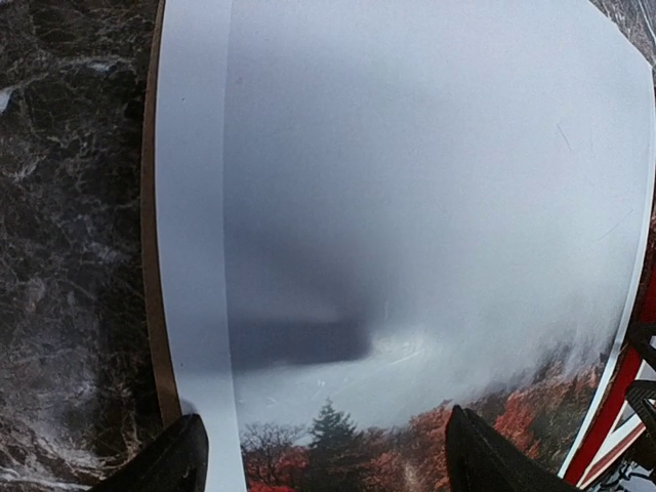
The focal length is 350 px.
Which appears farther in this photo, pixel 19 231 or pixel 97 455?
pixel 97 455

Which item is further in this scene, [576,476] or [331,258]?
[576,476]

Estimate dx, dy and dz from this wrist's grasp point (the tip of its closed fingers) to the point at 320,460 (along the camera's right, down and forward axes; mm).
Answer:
(-2, 26, 24)

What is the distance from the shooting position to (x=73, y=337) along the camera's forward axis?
82 millimetres

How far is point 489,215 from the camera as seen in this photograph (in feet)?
0.382

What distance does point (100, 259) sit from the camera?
8.1cm

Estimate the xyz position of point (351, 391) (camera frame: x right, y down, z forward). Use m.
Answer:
(0.011, 0.049, 0.112)

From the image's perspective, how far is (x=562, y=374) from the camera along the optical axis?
170 mm

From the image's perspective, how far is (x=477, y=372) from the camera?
13.5 cm

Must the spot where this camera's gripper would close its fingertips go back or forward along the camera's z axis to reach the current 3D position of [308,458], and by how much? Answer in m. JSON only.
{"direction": "forward", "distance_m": 0.021}

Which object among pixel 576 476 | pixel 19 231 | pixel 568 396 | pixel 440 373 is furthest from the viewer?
pixel 576 476

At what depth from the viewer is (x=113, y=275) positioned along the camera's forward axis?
8.3cm

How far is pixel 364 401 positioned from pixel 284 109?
9.8cm

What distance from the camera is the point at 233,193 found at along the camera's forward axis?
0.279ft

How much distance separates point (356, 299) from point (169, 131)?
0.070m

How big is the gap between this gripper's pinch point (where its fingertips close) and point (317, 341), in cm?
2.8

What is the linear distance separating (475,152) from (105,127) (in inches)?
4.42

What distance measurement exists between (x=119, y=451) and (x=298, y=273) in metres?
0.089

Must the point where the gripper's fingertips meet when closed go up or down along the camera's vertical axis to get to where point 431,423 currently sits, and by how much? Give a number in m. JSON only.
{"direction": "down", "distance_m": 0.021}

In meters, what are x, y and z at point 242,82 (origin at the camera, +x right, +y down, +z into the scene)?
(-0.019, -0.041, 0.080)

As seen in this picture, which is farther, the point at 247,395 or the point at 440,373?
the point at 440,373

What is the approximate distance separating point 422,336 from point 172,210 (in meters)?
0.091

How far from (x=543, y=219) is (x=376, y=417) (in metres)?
0.106

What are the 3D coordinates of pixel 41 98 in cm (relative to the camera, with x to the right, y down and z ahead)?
(-7.2, -3.8, 6.5)

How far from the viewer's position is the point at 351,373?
111 millimetres

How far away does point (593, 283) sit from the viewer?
0.524 ft

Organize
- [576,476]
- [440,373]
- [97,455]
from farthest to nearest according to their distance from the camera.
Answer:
[576,476], [440,373], [97,455]
